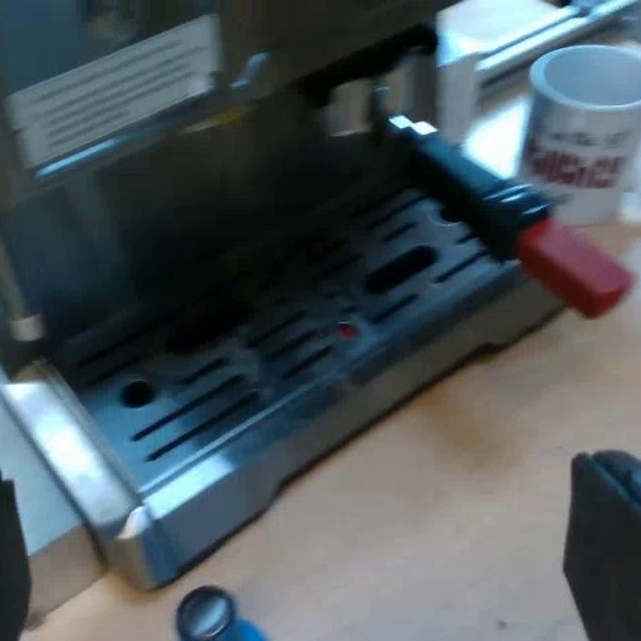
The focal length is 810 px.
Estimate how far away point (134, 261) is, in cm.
45.0
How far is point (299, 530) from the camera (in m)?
0.425
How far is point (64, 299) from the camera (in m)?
0.435
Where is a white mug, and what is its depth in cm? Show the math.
Position in the image: (597, 94)
Edges: (602, 220), (608, 47)
Span in pixels = sqrt((608 - 602)**2 + (220 - 47)**2) = 173 px
True span ~ 11.7 cm
Distance from the camera = focal length * true span / span in pixels = 810 * 11.7 / 173 = 54.8 cm
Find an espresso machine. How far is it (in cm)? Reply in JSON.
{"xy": [204, 277], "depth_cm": 48.2}
